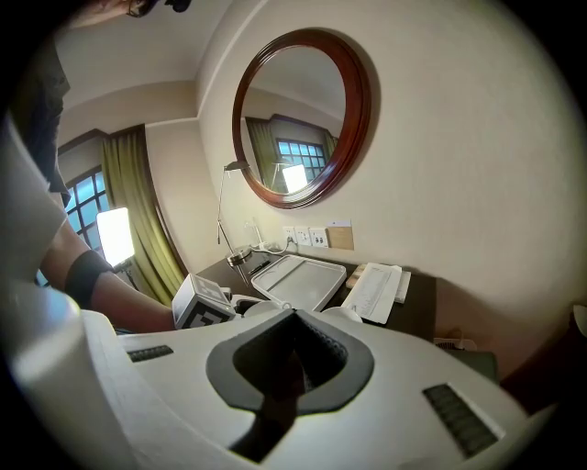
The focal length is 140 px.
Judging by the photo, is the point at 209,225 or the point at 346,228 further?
the point at 209,225

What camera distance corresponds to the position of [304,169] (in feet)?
1.620

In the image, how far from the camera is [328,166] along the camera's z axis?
1.349ft

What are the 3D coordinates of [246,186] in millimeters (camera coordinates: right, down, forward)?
(-336, -341, 862)

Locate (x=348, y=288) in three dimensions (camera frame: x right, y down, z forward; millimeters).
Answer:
(161, 156, 392)

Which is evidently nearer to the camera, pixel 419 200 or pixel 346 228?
pixel 419 200

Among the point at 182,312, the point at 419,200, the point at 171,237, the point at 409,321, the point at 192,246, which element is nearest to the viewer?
the point at 182,312

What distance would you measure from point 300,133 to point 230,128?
0.650 m

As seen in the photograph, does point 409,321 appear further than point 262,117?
No

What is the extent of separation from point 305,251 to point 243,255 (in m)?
0.428

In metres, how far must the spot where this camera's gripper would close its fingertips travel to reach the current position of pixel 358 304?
0.285

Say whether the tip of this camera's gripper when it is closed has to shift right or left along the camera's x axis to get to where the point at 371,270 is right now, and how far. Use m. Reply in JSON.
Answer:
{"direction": "right", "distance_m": 0.249}

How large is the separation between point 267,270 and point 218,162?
3.514 ft

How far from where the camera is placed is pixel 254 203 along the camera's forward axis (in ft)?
2.832

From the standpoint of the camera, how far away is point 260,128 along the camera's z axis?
0.562m

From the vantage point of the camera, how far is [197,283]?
17.7 centimetres

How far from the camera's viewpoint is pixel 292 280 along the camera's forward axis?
491 millimetres

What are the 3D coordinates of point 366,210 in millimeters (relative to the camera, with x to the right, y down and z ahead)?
(223, -86, 406)

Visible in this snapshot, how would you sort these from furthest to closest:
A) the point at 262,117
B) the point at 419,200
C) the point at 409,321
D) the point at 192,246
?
1. the point at 192,246
2. the point at 262,117
3. the point at 419,200
4. the point at 409,321

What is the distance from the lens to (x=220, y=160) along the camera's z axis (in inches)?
39.03

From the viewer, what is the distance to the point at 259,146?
0.617 meters

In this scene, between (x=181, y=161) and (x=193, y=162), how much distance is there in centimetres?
12.5

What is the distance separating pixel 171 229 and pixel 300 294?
138.1 centimetres

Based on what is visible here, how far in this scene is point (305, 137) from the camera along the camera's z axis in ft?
1.414

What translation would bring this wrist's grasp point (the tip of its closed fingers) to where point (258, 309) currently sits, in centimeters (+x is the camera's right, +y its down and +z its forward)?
(-7.5, 10.3, 16.6)

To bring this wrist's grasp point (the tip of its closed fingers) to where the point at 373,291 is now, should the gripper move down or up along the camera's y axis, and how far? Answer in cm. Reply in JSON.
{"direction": "down", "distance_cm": 9.2}

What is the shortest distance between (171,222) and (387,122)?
5.367 ft
